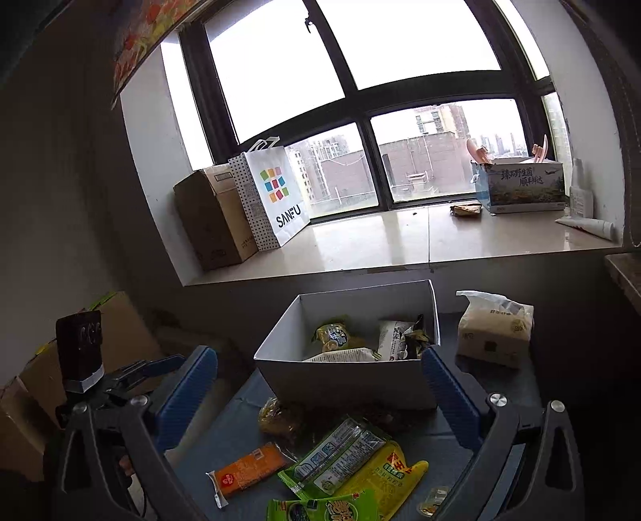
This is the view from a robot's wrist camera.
How distant is the orange packet near <250, 471> from the tissue pack near <495, 329>?
=> approx. 44.9 centimeters
What depth does the camera see the tissue pack near <495, 329> at?
=> approx. 31.5 centimeters
What's the depth of the SANFU bag near <277, 196> in this frame?
=> approx. 97.9 centimeters
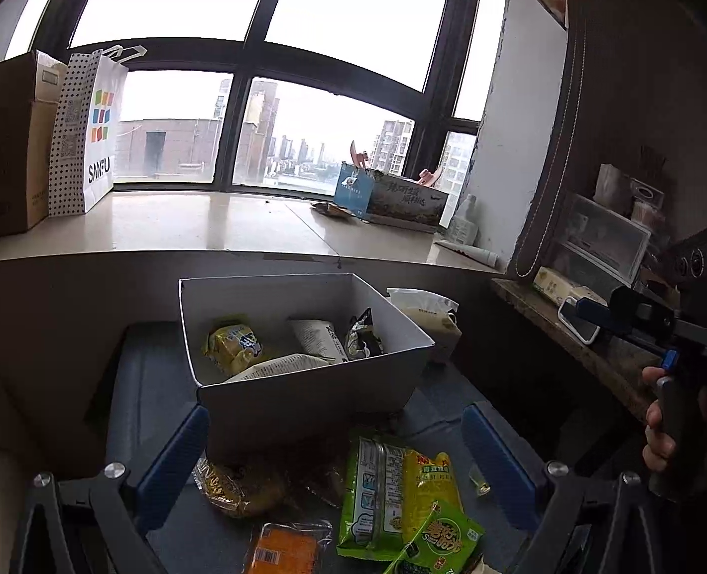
How distant is the orange packet near <282, 568> from point <374, 448>?
=> approx. 16.4 centimeters
What depth does the camera see the tissue pack near <428, 314> at?
=> approx. 54.2 centimeters
What's the depth of the yellow packet near <431, 484> in this frame?
=> approx. 28.9 centimeters
